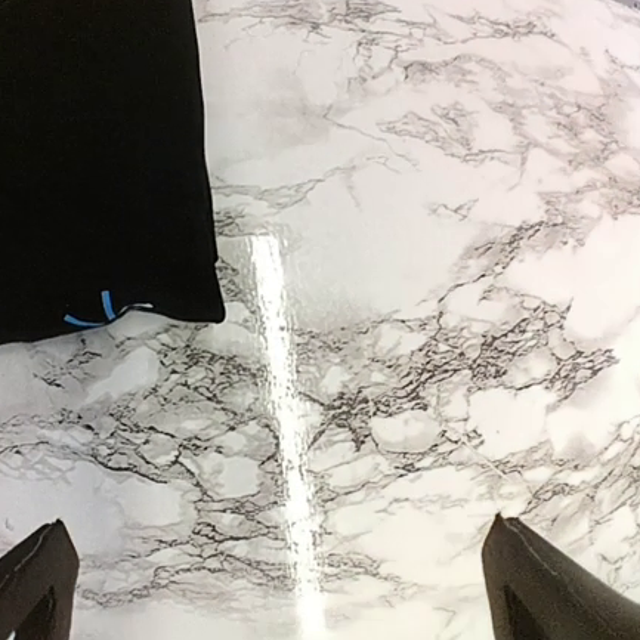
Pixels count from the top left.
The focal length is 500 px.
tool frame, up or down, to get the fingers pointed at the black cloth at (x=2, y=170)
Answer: up
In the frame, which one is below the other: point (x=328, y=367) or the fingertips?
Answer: the fingertips
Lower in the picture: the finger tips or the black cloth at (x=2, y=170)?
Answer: the finger tips
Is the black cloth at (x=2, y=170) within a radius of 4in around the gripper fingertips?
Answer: no
